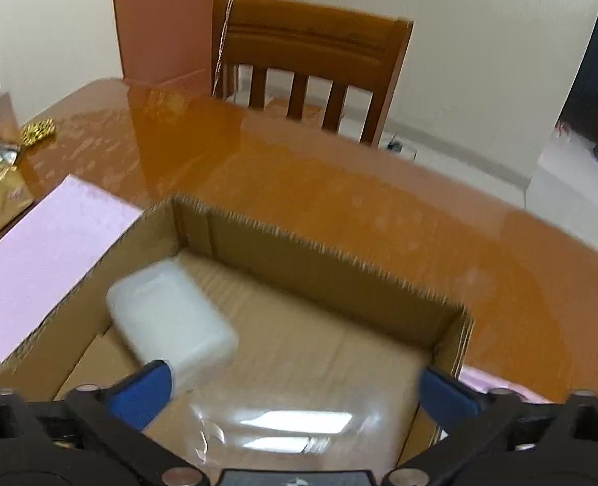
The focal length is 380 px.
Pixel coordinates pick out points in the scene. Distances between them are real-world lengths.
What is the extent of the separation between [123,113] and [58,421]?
568 millimetres

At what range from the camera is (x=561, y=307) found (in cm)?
34.3

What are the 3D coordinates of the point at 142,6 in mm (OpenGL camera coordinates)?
(-679, 1062, -1366)

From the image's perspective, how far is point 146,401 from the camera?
0.10 metres

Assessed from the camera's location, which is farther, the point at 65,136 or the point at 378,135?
the point at 378,135

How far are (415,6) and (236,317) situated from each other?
180.2 centimetres

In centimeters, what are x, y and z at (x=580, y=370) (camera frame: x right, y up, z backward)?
(28.1, -11.9, -29.1)

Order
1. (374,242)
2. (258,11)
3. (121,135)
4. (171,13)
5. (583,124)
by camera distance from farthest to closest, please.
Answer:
(583,124) → (171,13) → (258,11) → (121,135) → (374,242)

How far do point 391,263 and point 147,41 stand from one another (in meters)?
1.67

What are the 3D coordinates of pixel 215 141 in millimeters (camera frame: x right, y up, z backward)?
(-108, 133, -484)

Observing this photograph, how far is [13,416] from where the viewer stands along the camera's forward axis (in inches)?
2.48

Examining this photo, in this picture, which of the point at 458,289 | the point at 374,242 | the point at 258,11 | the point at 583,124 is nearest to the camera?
the point at 458,289

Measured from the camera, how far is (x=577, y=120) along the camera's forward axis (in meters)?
2.72

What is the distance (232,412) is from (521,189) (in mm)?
2074

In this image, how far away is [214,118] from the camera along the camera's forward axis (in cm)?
52.6

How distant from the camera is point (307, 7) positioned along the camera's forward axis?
0.63 meters

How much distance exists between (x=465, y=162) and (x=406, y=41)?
59.34 inches

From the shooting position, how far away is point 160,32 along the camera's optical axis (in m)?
1.54

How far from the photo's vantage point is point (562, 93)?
1421 mm

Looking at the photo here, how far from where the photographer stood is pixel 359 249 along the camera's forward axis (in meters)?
0.37

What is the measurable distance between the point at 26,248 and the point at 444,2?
72.51 inches

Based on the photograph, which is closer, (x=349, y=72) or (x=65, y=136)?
(x=65, y=136)

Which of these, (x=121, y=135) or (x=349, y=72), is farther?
(x=349, y=72)
